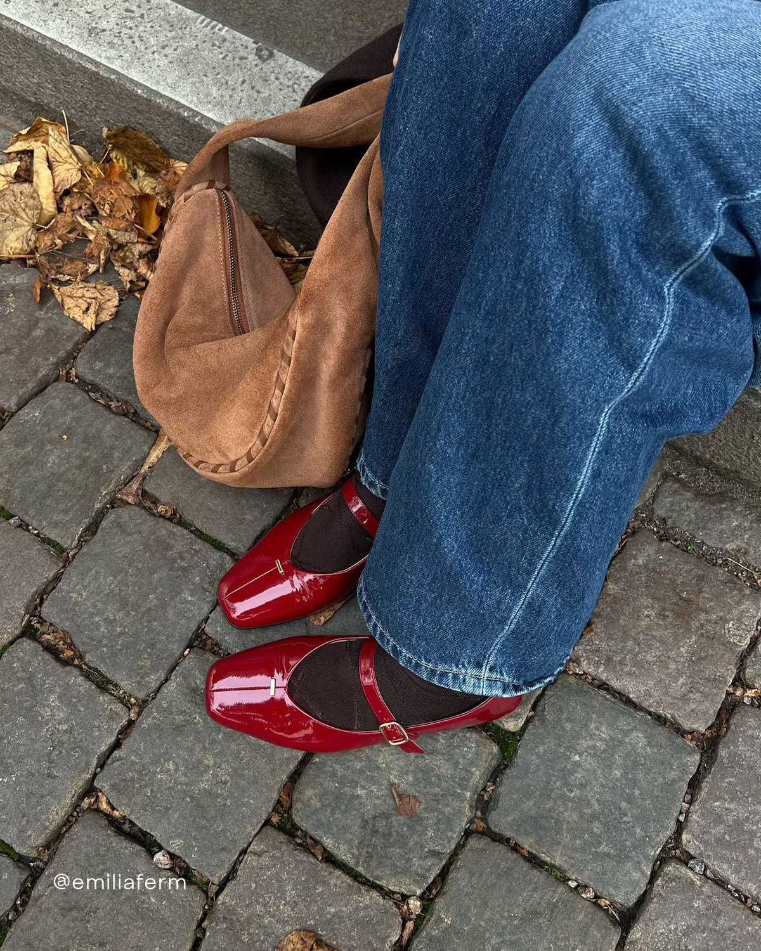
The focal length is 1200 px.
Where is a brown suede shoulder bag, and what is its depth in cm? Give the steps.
Position in the image: (254, 321)
Edges: (231, 484), (311, 104)
Apparent span = √((311 − 231)² + (484 − 104)²) = 388 px
Actual span ≈ 31.2 cm
Distance = focal length × actual span ÷ apparent span = 1200 × 31.2 ÷ 388 = 96.5 cm
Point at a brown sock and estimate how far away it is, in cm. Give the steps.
Position in the image: (347, 696)
Edges: (290, 679), (475, 705)
Apparent span = √((475 − 290)² + (705 − 679)²) = 187 px
Actual span ≈ 14.3 cm
Distance = focal length × actual span ÷ apparent span = 1200 × 14.3 ÷ 187 = 91.8 cm
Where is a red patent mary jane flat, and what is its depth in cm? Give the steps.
Position in the image: (289, 724)
Edges: (207, 686), (509, 712)
Apparent span = √((509 − 207)² + (712 − 686)²) = 303 px
Actual span ≈ 23.6 cm
Distance = focal length × actual span ÷ apparent span = 1200 × 23.6 ÷ 303 = 93.5 cm
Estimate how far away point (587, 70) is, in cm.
67.4
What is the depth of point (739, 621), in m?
0.998
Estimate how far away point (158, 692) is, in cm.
96.9
